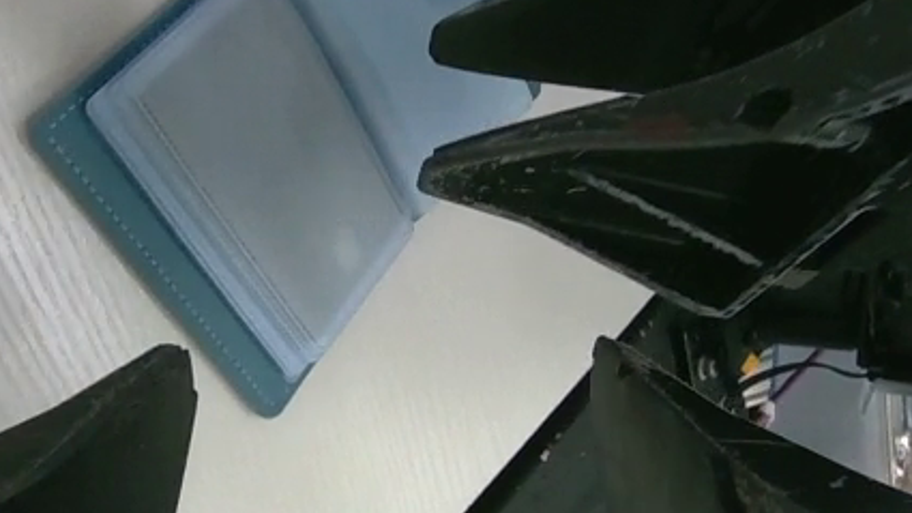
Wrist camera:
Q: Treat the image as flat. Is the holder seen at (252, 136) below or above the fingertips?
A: Above
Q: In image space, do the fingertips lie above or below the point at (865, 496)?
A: Above
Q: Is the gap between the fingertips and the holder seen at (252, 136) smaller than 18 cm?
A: Yep
